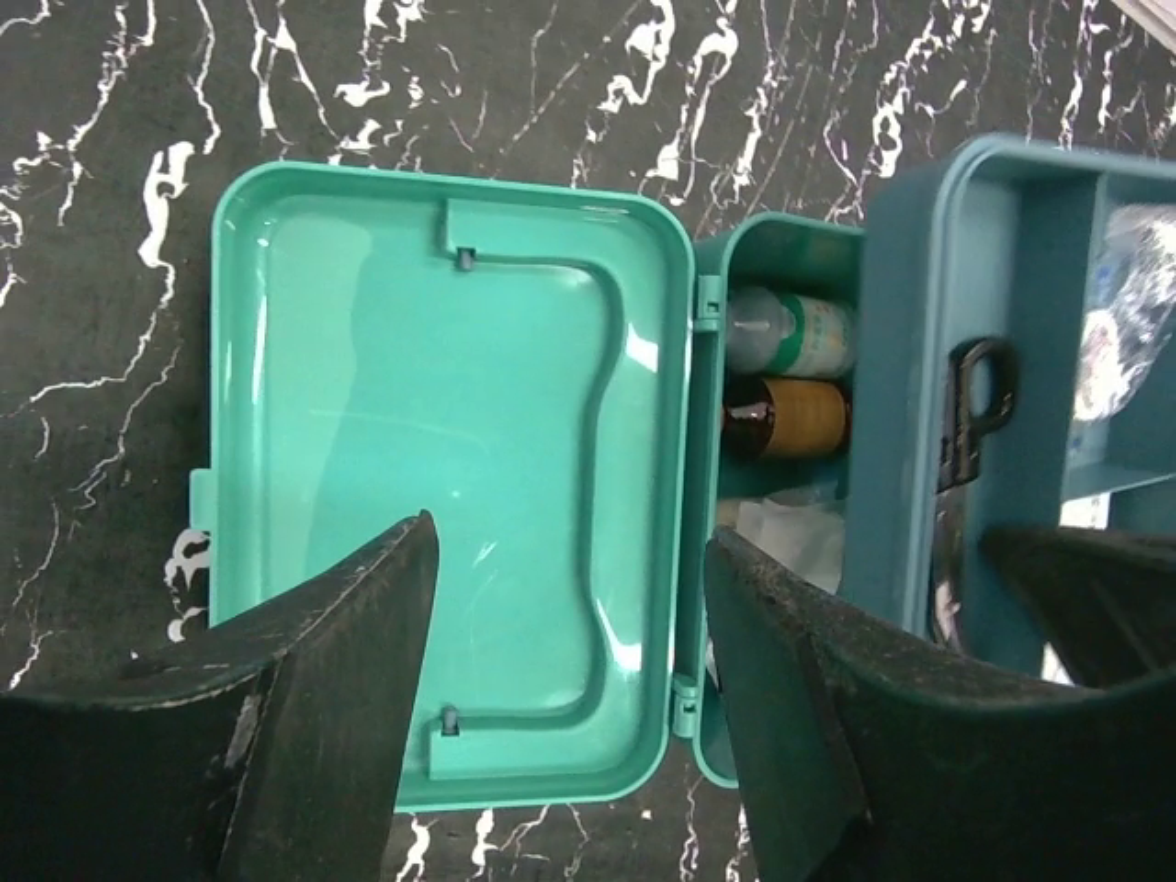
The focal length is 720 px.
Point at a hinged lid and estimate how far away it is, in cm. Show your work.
Location: (454, 348)
Endpoints: (412, 809), (470, 180)
Size in the image = sqrt((470 - 412)^2 + (809 - 180)^2) = 632 px
True size ≈ 21.5 cm
Distance = focal length * true size / size in the image = 720 * 21.5 / 632 = 24.5 cm
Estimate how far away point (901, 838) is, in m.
0.06
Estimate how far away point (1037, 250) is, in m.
0.23
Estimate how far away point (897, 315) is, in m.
0.20
